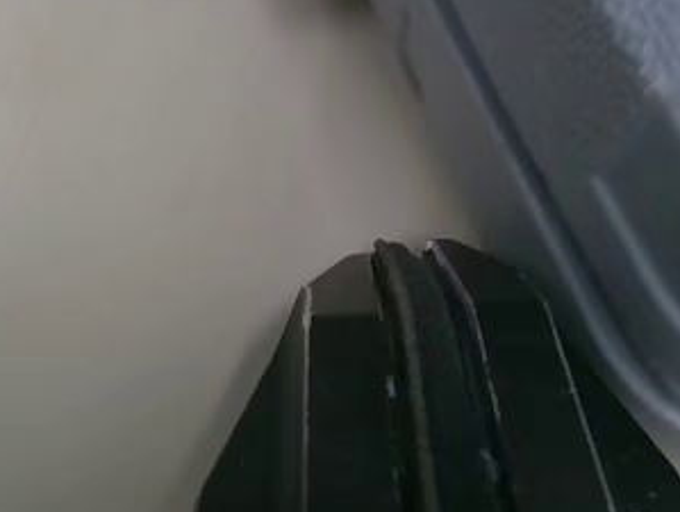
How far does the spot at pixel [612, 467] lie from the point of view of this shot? Roughly 6.2 cm.
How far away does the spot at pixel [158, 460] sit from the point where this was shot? I'd say 9.3 cm.
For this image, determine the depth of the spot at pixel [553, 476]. 6.2 cm.
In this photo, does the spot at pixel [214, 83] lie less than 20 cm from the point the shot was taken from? yes
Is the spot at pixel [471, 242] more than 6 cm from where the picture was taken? yes
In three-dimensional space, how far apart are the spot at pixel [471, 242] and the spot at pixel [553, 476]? Approximately 3.7 cm.
